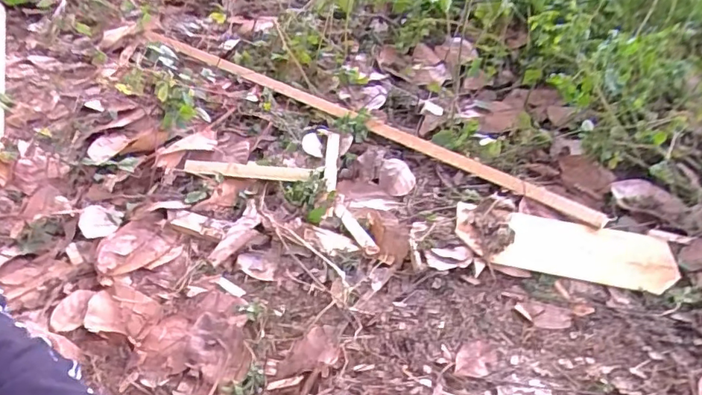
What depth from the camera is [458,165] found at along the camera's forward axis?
0.882 meters

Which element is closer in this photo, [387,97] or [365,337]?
[365,337]

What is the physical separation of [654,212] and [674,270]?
0.119m

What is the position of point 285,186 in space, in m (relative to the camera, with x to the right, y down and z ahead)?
(-0.100, -0.016, 0.790)

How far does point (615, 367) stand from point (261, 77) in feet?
2.677

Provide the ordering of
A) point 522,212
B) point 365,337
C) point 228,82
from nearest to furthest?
point 365,337
point 522,212
point 228,82

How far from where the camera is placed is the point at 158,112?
100.5 centimetres

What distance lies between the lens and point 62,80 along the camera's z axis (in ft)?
3.641

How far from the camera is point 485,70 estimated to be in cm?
115.7

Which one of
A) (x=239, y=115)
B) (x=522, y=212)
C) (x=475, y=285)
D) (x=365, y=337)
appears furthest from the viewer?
(x=239, y=115)

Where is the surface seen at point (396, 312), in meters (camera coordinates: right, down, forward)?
(0.056, 0.144, 0.652)

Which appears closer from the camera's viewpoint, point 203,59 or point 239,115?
point 239,115

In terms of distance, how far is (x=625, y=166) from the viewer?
0.884 metres

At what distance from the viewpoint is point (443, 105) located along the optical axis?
1061mm

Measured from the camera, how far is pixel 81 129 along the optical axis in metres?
0.944

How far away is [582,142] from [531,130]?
0.102 metres

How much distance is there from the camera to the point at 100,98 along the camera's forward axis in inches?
41.11

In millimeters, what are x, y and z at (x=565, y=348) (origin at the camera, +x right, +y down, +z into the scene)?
(261, 184, 636)

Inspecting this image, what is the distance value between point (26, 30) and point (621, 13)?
143.3 cm

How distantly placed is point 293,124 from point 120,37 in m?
0.555

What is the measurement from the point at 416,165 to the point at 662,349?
446mm

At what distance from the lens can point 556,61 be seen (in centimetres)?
108.2

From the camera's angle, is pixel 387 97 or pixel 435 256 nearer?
pixel 435 256
